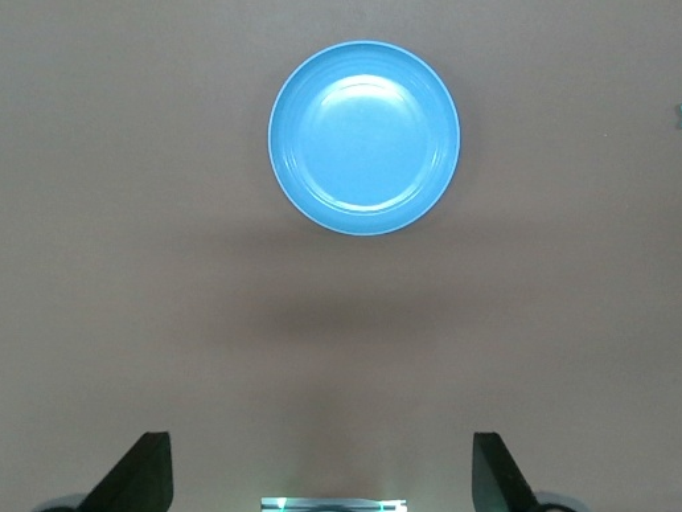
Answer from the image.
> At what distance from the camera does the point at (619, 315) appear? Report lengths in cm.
59.4 cm
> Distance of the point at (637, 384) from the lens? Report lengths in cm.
61.9 cm
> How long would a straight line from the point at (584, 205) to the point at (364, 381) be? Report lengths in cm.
32.8 cm
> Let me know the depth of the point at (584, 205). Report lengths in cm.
55.8 cm
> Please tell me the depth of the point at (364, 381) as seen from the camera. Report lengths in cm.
63.0 cm
